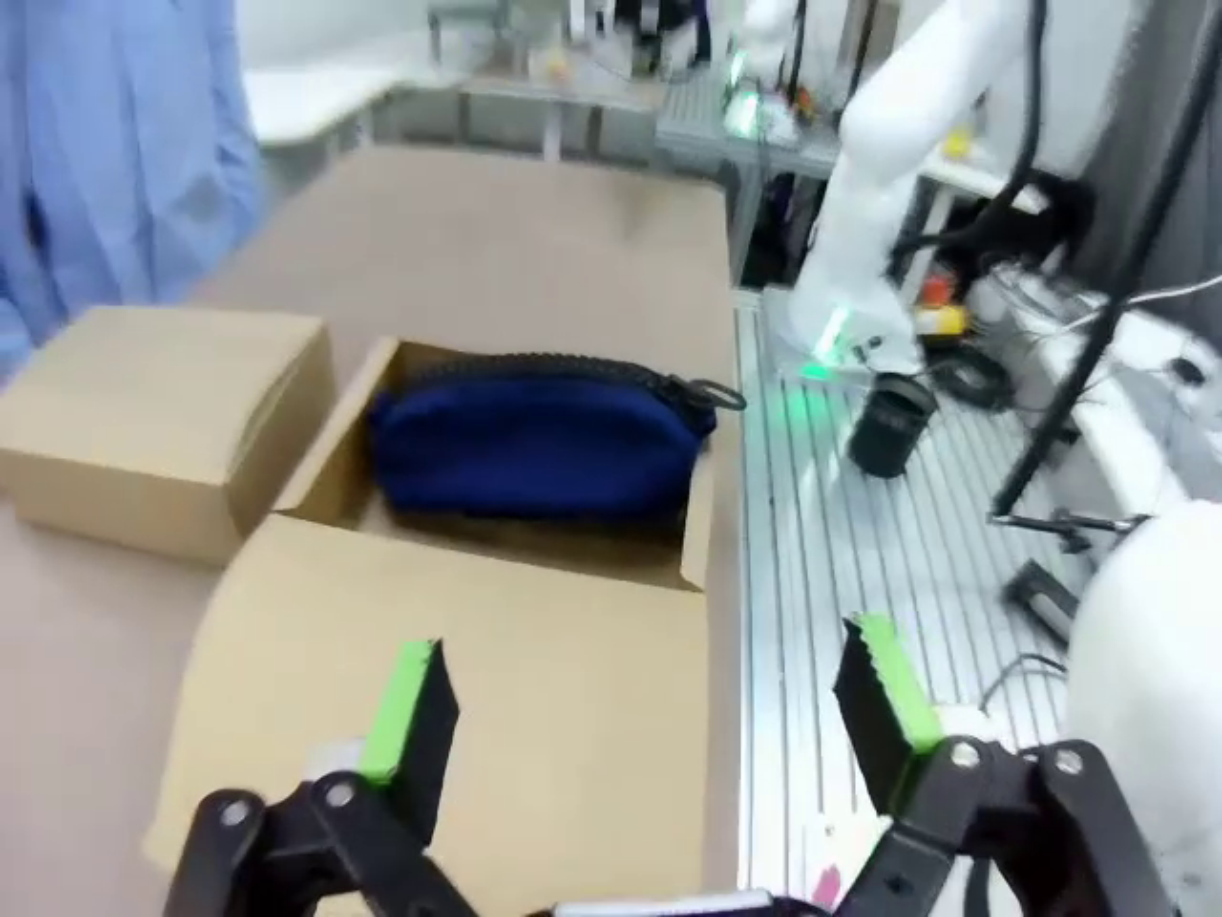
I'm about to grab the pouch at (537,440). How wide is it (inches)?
about 4.3in
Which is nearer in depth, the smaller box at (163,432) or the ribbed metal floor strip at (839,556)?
the smaller box
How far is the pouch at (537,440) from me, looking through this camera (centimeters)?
about 42.5cm
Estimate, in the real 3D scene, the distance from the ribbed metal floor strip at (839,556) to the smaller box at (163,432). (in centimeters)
about 61.3cm
